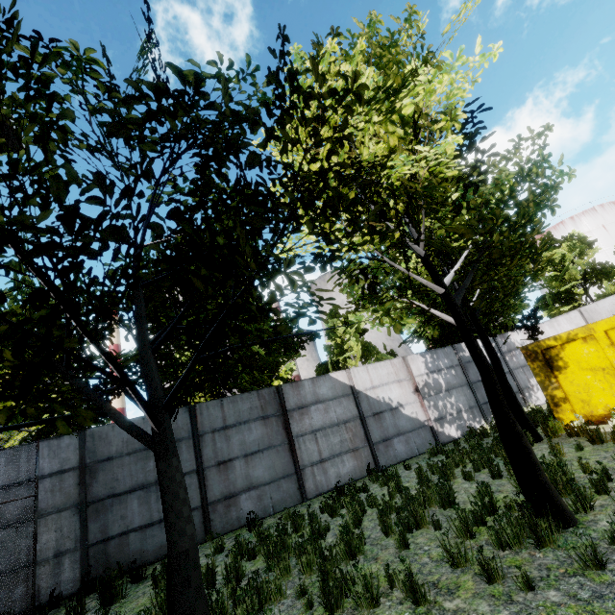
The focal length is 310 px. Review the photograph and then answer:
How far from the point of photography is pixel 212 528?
8.70 metres

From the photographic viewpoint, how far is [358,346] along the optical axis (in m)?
19.6

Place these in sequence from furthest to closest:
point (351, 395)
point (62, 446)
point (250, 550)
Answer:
1. point (351, 395)
2. point (62, 446)
3. point (250, 550)

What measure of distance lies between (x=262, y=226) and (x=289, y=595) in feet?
17.4

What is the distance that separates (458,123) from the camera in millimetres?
4211

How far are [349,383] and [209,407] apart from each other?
5.23 m

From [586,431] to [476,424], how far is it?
6276mm

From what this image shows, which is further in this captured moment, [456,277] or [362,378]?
[362,378]

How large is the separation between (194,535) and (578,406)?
35.0ft

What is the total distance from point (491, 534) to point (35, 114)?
6647mm

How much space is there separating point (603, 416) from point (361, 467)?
7.16 m

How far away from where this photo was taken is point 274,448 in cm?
1004

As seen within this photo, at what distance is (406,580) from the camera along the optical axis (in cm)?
380

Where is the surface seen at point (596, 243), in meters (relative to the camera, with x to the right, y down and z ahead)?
(35.60, -7.88, 37.91)

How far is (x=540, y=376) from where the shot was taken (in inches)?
383

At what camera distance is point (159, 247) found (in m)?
3.20

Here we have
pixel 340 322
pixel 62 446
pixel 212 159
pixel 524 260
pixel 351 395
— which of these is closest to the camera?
pixel 212 159

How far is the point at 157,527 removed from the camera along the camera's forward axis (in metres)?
8.30

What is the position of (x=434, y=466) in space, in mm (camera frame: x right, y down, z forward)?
(3542, 4424, 8555)

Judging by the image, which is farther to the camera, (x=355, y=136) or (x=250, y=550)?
(x=250, y=550)

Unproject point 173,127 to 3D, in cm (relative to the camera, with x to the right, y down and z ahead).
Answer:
(-154, -208, 354)

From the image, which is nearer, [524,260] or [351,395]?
[524,260]

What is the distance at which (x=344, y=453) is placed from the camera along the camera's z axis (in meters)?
10.8
